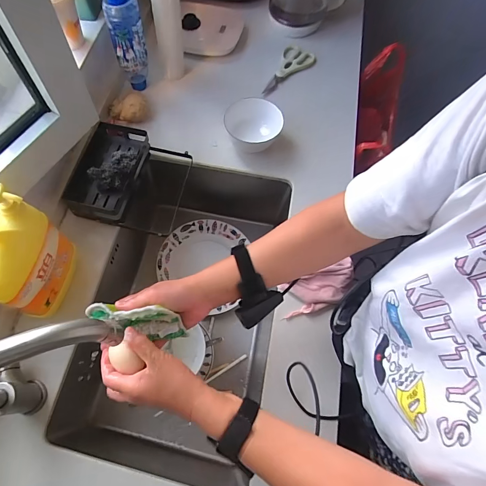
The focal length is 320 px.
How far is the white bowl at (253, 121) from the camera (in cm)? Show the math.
Endpoints: (223, 121), (284, 121)
Physical size ≈ 13.7 cm
Apparent size = 284 − 223 = 61 px
Distance = focal length × physical size ÷ apparent size = 320 × 13.7 ÷ 61 = 71.9 cm
